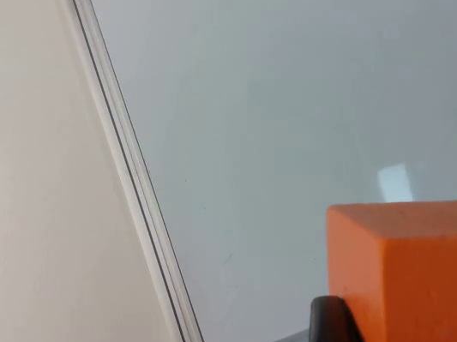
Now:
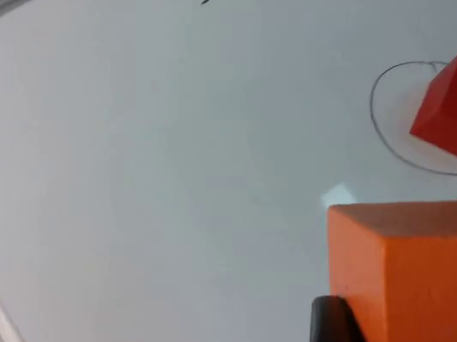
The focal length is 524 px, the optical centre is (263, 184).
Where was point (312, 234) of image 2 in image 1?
[429, 117]
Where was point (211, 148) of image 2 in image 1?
[349, 6]
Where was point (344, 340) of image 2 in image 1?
on the gripper
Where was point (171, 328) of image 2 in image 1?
[266, 163]
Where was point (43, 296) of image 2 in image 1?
[154, 96]
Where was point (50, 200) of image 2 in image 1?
[181, 10]
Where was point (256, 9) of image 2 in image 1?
out of view
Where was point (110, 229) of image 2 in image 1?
[231, 54]
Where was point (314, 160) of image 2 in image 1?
[451, 46]
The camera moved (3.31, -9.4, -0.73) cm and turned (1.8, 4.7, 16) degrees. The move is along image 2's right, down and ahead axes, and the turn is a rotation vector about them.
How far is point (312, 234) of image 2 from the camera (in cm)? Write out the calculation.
Same point in image 1: (429, 117)
Lens distortion: small
Without the rotation = (429, 117) rotated by (-1.8, -4.7, -16) degrees = (361, 99)
Disparity in y = 99 - 234 = -135 px
Pixels from centre = 99 - 184 = -85 px
Depth = (focal length · move down - pixels from centre · move ahead) / disparity = (524 · (-9.4) - (-85) · (-0.73)) / (-135) = (-4925.6 - 62.05) / (-135) = -4987.65 / (-135) = 36.9 cm
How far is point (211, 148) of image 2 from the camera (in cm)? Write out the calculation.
Same point in image 1: (349, 6)
Lens distortion: small
Without the rotation = (349, 6) rotated by (-1.8, -4.7, -16) degrees = (256, 14)
Disparity in y = 14 - 148 = -134 px
Pixels from centre = 14 - 184 = -170 px
Depth = (focal length · move down - pixels from centre · move ahead) / disparity = (524 · (-9.4) - (-170) · (-0.73)) / (-134) = (-4925.6 - 124.1) / (-134) = -5049.7 / (-134) = 37.7 cm
